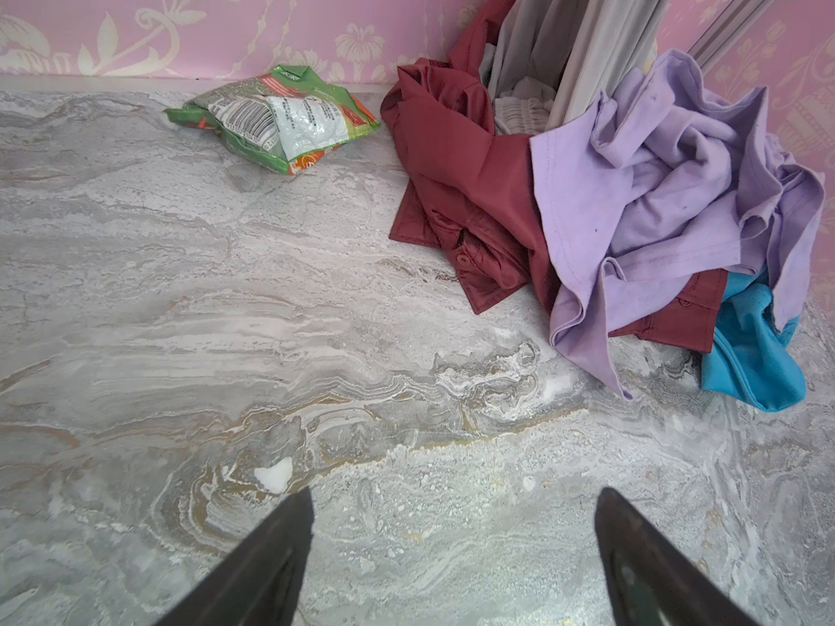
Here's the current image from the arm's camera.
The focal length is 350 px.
<question>From which side should air be blown at the blue cloth at pixel <748, 366> to move it away from the photo's middle, right or left?
[A] left [B] right</question>
<answer>A</answer>
<question>Would telling the robot to swing its gripper leftward in the camera frame send it away from it or toward it, with respect to the green snack packet at pixel <282, 118>?
[A] toward it [B] away from it</question>
<answer>A</answer>
<question>After the wrist spins the camera 360 degrees about its viewing axis, where does the blue cloth at pixel <748, 366> appear, left or right?
[A] right [B] left</question>
<answer>A</answer>
